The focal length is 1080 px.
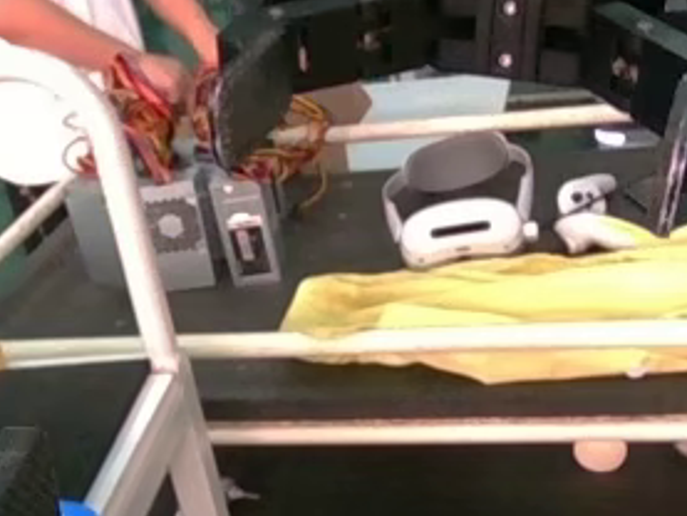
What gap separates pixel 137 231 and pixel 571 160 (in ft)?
3.069

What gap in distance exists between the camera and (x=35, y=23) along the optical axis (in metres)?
1.627

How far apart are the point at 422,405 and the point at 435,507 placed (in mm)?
465

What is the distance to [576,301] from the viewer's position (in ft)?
3.759

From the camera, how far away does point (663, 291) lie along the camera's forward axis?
112.2 centimetres

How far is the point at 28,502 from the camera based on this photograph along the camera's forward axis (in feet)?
0.468

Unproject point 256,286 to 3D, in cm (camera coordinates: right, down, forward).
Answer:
(-11.0, 3.9, 138.0)

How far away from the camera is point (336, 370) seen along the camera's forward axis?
3.890 ft

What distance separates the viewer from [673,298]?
3.657 feet

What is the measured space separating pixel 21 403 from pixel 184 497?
5.87 inches

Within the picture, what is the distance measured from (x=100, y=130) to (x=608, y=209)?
81.3cm

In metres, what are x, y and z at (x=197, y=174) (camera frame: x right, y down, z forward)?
(-0.186, -0.102, 1.396)

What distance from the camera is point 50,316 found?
1388 millimetres

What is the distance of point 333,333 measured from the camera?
116.9 centimetres

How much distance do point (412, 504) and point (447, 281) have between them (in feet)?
1.477

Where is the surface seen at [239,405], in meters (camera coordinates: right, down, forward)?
(-0.112, 0.160, 1.153)

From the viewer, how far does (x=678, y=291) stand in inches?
43.99

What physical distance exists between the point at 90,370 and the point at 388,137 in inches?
39.24
